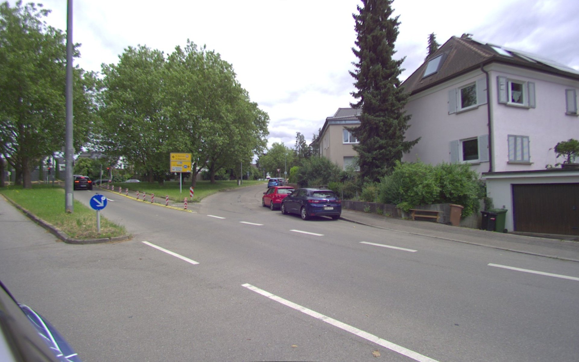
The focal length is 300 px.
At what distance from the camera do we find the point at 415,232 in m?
10.4

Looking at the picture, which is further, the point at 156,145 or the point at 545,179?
the point at 156,145

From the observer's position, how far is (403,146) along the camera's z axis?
1813 centimetres

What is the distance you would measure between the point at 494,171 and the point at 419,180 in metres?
4.50

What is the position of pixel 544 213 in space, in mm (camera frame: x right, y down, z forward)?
(11078, 1405, 12857)

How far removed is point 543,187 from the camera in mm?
12869

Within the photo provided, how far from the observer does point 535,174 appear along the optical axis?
12.7m

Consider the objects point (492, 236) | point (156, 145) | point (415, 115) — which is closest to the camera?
point (492, 236)

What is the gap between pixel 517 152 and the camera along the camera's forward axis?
1508cm

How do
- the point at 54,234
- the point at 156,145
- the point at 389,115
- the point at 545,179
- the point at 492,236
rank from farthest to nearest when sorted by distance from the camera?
the point at 156,145
the point at 389,115
the point at 545,179
the point at 492,236
the point at 54,234

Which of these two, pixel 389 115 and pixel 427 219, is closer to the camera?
pixel 427 219

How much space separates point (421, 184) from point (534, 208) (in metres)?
4.98

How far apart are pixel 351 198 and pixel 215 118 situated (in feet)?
104

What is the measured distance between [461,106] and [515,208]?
5962 mm

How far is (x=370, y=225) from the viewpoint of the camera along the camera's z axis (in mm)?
12232

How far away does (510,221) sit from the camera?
13614 mm

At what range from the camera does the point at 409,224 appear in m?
11.8

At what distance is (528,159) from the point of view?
1543 centimetres

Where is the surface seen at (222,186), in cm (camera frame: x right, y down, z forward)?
(-1063, 109, 5103)

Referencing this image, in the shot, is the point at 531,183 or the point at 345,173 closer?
the point at 531,183

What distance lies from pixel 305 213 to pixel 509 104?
1148 centimetres

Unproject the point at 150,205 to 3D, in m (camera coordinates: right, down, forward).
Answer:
(-9.49, 1.78, 21.29)

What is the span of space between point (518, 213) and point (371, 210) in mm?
6357
